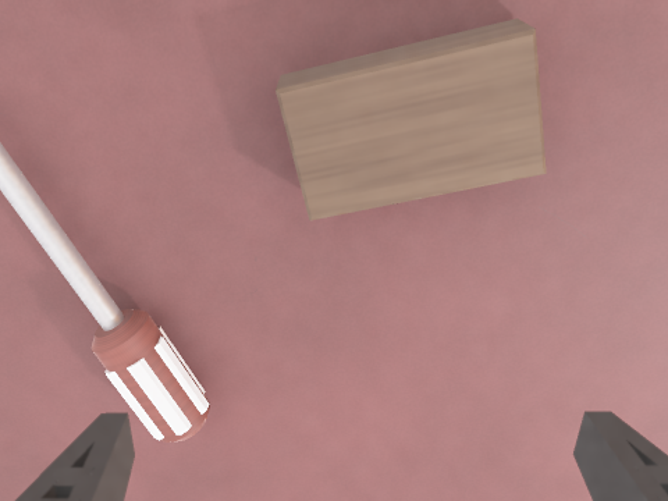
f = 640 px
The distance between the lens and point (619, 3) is 148 mm.
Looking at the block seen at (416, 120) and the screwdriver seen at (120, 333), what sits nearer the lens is the block.
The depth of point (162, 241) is 177 mm.
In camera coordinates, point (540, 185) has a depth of 169 mm.
